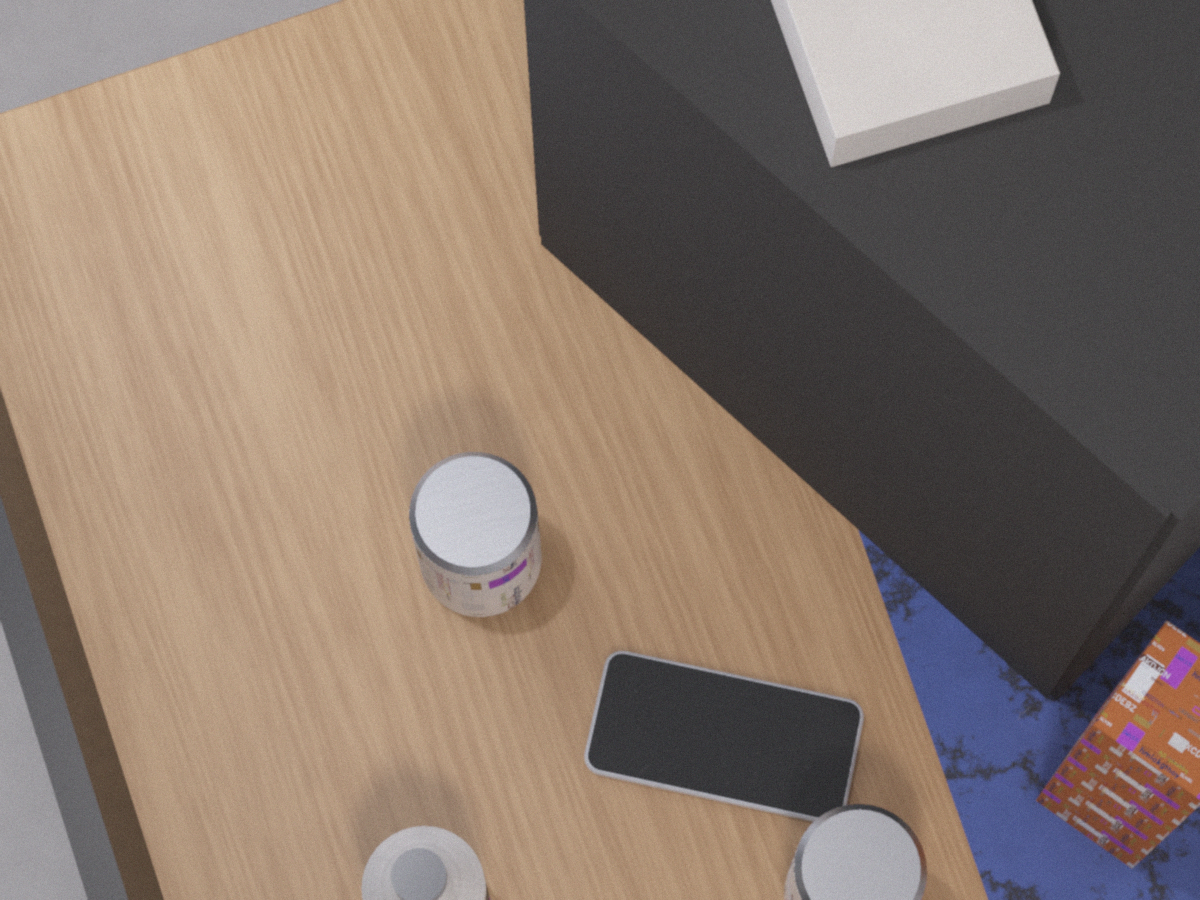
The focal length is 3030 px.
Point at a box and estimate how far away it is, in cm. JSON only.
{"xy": [1137, 754], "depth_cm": 158.0}
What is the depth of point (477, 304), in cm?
189.4
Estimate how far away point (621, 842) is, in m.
1.80
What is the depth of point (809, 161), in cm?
147.9
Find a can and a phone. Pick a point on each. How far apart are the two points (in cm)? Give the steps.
Can: pixel (476, 533), depth ~ 173.7 cm
Phone: pixel (723, 736), depth ~ 180.6 cm
Difference across the image ~ 19.0 cm
Depth difference = 180.6 - 173.7 = 6.9 cm
Distance = sqrt(difference across the image**2 + depth difference**2) = sqrt(19.0**2 + 6.9**2) = 20.2 cm
